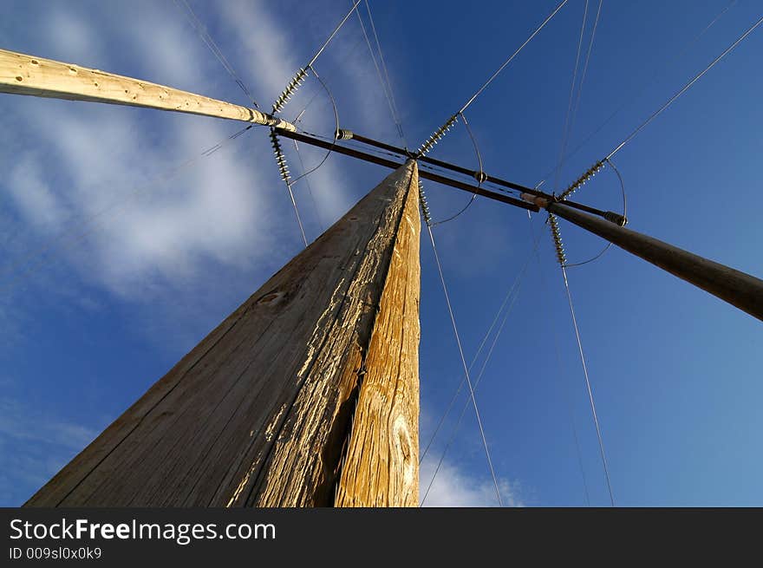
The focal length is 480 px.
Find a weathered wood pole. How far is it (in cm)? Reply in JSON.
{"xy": [285, 387], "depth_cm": 53.0}
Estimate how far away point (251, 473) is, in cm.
48.2
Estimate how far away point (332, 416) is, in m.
0.518
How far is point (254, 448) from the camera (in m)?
0.494
